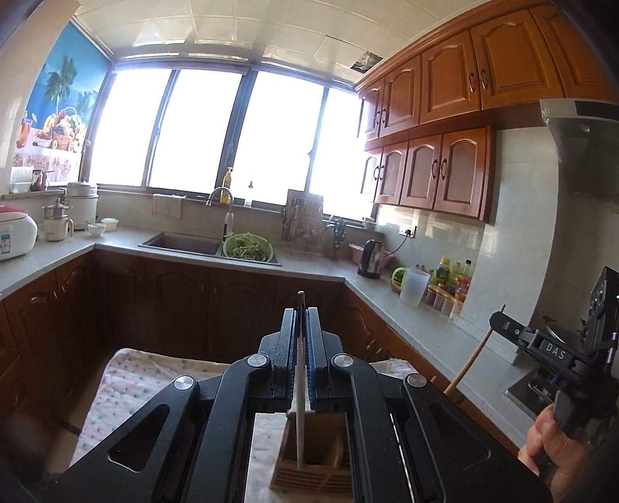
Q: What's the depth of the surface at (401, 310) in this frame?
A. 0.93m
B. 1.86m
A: A. 0.93m
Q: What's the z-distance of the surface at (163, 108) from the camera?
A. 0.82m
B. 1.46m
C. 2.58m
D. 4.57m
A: B. 1.46m
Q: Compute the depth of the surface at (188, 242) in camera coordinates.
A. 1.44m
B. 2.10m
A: A. 1.44m
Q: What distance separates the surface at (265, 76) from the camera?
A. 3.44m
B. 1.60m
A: B. 1.60m
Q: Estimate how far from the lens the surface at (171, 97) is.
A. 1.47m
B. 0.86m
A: A. 1.47m
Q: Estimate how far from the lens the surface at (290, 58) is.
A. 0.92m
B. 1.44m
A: B. 1.44m
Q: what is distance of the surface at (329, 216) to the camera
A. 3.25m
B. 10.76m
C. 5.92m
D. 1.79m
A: D. 1.79m
